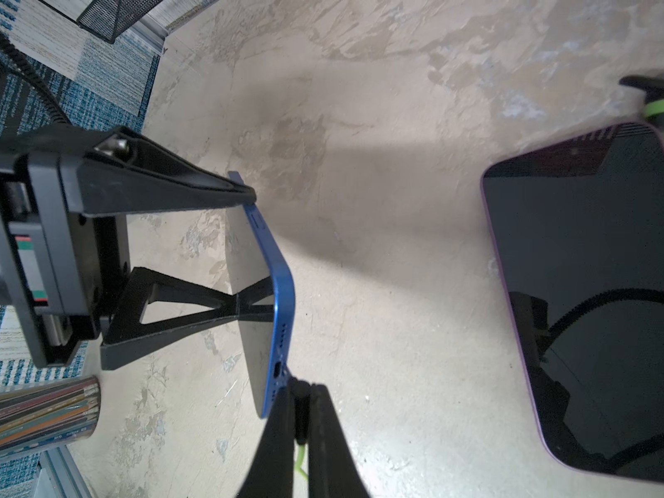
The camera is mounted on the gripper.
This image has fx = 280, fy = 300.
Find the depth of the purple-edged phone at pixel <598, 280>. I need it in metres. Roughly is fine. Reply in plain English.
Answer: Measured from the camera, the purple-edged phone at pixel <598, 280> is 0.15 m away.
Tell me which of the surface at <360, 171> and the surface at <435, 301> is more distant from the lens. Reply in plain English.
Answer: Checking the surface at <360, 171> against the surface at <435, 301>, the farther from the camera turns out to be the surface at <360, 171>.
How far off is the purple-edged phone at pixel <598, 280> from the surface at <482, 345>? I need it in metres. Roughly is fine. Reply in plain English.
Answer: Measured in 3D, the distance from the surface at <482, 345> to the purple-edged phone at pixel <598, 280> is 0.06 m.
